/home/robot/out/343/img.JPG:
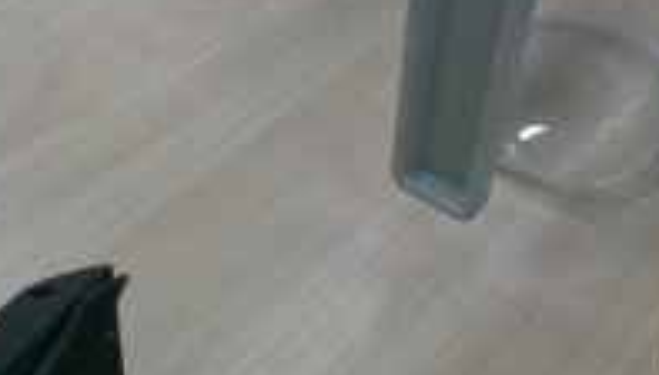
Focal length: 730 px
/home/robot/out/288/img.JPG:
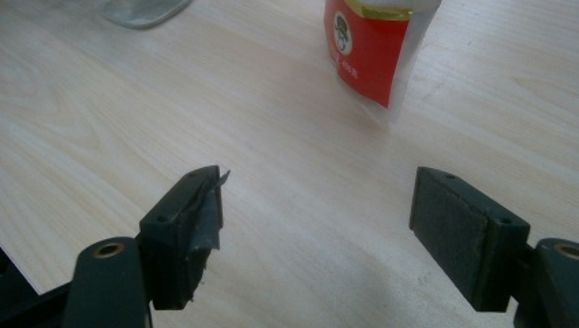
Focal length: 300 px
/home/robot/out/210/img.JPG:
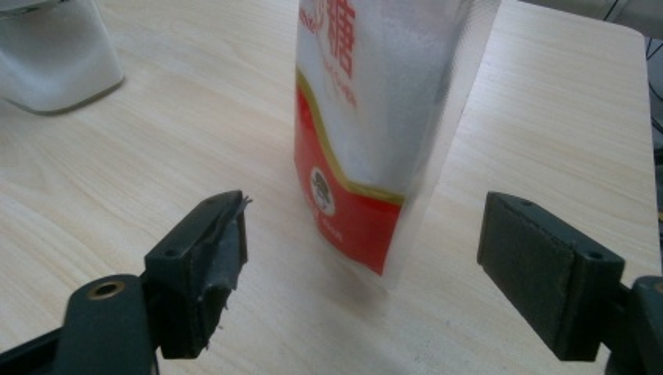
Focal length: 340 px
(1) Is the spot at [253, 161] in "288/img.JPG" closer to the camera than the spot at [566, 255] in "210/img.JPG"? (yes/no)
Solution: No.
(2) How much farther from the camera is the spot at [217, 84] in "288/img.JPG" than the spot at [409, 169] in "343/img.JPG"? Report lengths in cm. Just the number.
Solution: 4.0
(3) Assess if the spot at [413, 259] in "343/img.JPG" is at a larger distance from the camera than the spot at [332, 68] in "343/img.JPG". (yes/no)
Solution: No.
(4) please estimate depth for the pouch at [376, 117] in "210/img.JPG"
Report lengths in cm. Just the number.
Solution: 10.0
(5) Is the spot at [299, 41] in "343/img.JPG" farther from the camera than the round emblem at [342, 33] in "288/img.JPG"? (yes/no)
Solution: Yes.
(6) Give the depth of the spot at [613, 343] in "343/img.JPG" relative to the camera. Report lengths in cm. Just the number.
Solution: 16.0
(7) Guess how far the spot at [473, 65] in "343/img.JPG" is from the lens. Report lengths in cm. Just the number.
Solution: 13.8
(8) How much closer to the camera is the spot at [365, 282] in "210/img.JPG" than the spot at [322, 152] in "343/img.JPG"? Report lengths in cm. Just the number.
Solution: 4.2
